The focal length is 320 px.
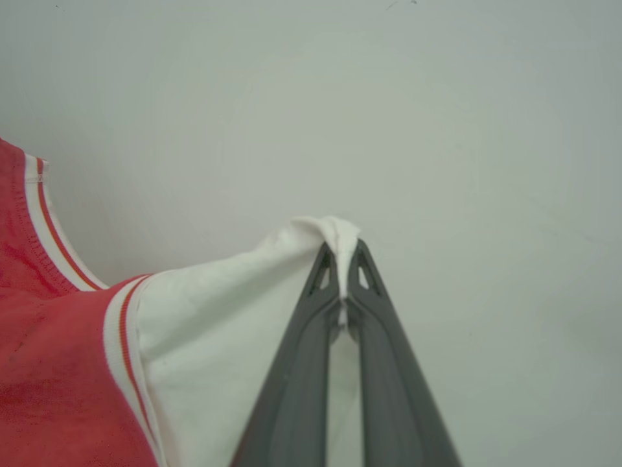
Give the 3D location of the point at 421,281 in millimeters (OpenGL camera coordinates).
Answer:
(103, -45, -290)

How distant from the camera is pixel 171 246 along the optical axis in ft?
1.089

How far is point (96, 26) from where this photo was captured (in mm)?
292

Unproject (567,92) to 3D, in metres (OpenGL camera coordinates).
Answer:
(0.212, 0.117, -0.236)

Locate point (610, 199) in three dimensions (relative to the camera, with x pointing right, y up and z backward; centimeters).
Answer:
(25.7, 2.9, -24.3)

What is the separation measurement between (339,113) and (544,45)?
0.582 feet

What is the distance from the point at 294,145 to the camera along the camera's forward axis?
11.35 inches

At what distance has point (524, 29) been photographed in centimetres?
23.6

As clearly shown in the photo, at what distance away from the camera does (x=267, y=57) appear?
0.276 metres

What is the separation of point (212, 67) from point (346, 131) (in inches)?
5.22

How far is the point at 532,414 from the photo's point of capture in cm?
29.2

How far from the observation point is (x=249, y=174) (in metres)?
0.301

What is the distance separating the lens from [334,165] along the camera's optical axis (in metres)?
0.286

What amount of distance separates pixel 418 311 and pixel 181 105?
0.960 ft

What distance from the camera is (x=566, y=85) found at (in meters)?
0.235

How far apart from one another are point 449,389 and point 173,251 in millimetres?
309

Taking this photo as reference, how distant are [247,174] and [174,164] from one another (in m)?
0.071

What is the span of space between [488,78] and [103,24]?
0.342 metres
